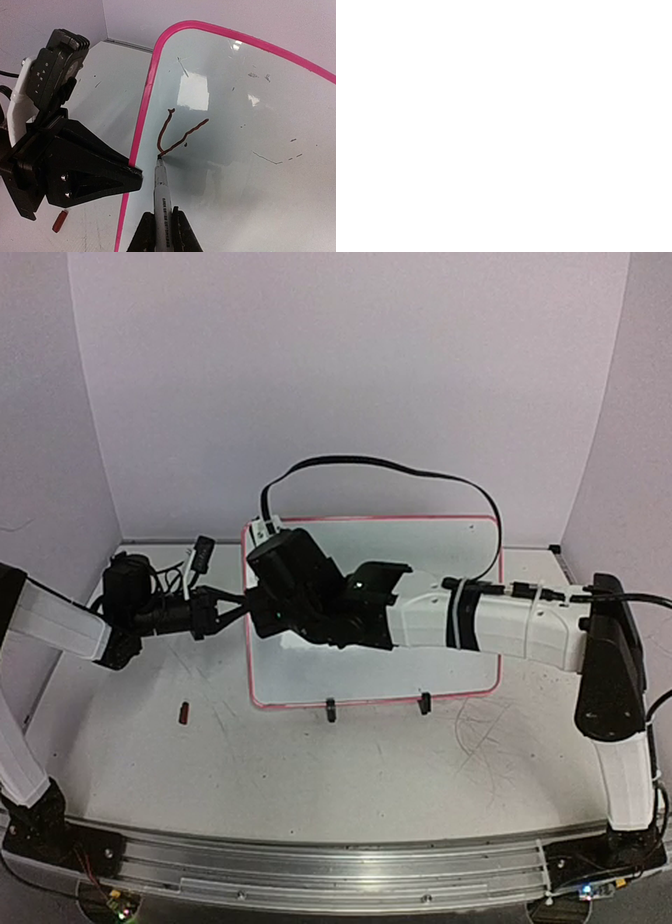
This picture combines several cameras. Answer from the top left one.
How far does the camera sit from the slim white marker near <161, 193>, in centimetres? 10.7 cm.
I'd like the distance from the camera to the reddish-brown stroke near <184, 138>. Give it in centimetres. 13.9 cm.
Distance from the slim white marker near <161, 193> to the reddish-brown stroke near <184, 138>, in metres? 0.047 m.
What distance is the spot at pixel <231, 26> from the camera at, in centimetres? 41.9 cm.
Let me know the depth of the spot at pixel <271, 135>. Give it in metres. 0.119 m.
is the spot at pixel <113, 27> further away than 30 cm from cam Yes.
